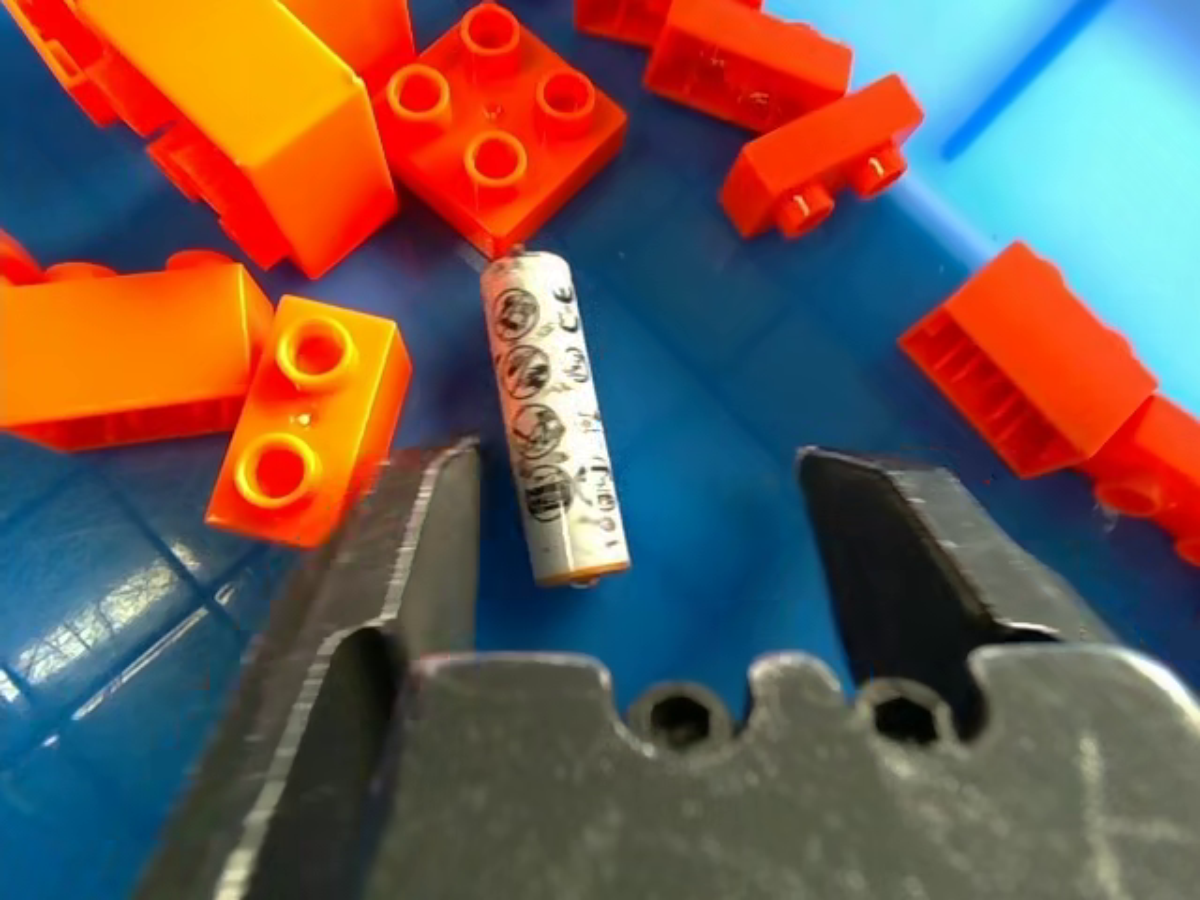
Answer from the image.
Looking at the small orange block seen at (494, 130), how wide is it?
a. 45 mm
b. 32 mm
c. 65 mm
b.
